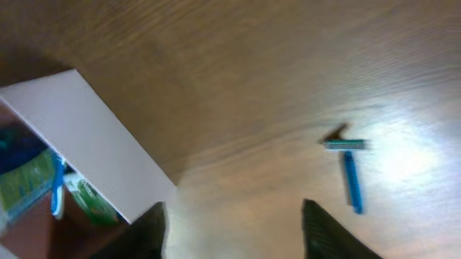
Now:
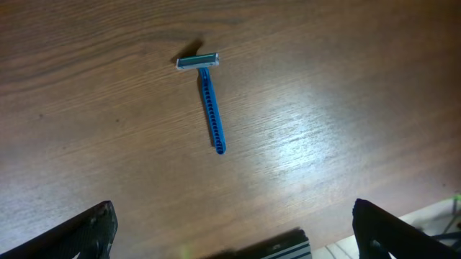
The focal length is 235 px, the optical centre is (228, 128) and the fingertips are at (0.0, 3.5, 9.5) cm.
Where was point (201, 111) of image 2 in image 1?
[341, 180]
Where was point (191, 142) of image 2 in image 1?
[330, 202]
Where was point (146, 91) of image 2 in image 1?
[296, 167]
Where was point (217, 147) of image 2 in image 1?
[353, 206]
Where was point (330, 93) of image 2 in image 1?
out of view
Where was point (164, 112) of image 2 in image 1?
[309, 181]
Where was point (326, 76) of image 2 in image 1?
out of view
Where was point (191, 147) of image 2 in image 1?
[330, 205]
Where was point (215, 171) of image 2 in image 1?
[350, 224]
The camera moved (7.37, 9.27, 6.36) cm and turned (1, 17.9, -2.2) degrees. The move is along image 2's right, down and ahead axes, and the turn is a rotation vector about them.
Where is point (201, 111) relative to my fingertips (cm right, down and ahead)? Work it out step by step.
Same point in image 1: (341, 180)
Lens distortion: small
With the camera's turn undone = (341, 180) rotated by (-1, -17.9, 2.2) degrees = (258, 182)
Shift in y = 182 - 111 = 71 px
Pixels from centre = 182 - 128 = 54 px
Depth = (focal length × move down - pixels from centre × move ahead) / shift = (235 × 9.27 - 54 × 6.36) / 71 = (2178.45 - 343.44) / 71 = 1835.01 / 71 = 25.8 cm
Right of the camera = (x - centre x) × depth / focal length = (201 - 228) × 25.8 / 235 = -3.0 cm
Down from the camera = (y - centre y) × depth / focal length = (111 - 128) × 25.8 / 235 = -1.9 cm
Offset = (right, down, depth) - fingertips = (-3.0, -1.9, 25.8) - (0.0, 3.5, 9.5) = (-3.0, -5.4, 16.3) cm
Between the fingers? no
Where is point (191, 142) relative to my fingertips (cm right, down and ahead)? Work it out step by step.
Same point in image 1: (330, 202)
Lens distortion: small
With the camera's turn undone = (330, 202) rotated by (-1, -17.9, 2.2) degrees = (249, 203)
Shift in y = 203 - 142 = 61 px
Pixels from centre = 203 - 128 = 75 px
Depth = (focal length × move down - pixels from centre × move ahead) / shift = (235 × 9.27 - 75 × 6.36) / 61 = (2178.45 - 477) / 61 = 1701.45 / 61 = 27.9 cm
Right of the camera = (x - centre x) × depth / focal length = (191 - 228) × 27.9 / 235 = -4.4 cm
Down from the camera = (y - centre y) × depth / focal length = (142 - 128) × 27.9 / 235 = 1.7 cm
Offset = (right, down, depth) - fingertips = (-4.4, 1.7, 27.9) - (0.0, 3.5, 9.5) = (-4.4, -1.8, 18.4) cm
Between the fingers? no
